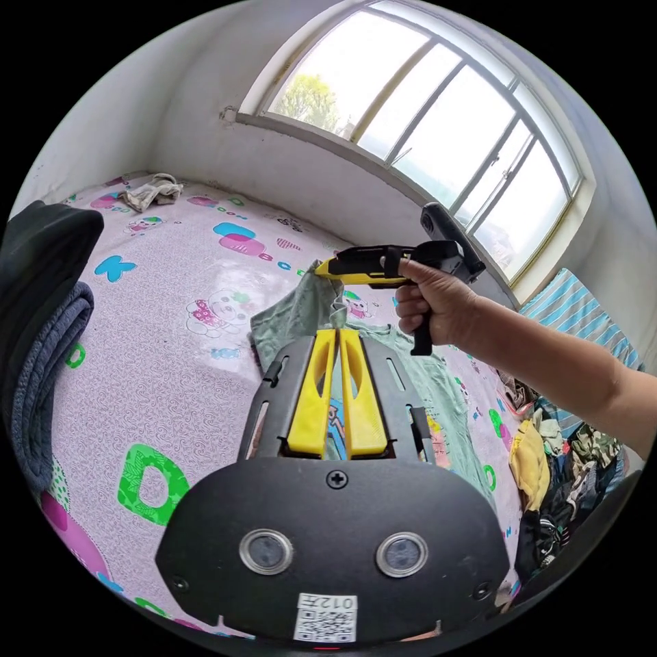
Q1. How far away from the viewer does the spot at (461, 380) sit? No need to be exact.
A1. Close to 0.63 metres.

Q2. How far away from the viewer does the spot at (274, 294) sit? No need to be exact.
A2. Close to 0.44 metres.

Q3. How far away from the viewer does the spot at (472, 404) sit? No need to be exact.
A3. Close to 0.55 metres.

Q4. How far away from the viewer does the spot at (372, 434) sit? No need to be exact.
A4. Close to 0.06 metres.

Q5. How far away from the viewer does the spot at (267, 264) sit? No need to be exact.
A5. Close to 0.52 metres.

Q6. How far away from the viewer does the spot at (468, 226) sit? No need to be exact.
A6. Close to 1.14 metres.

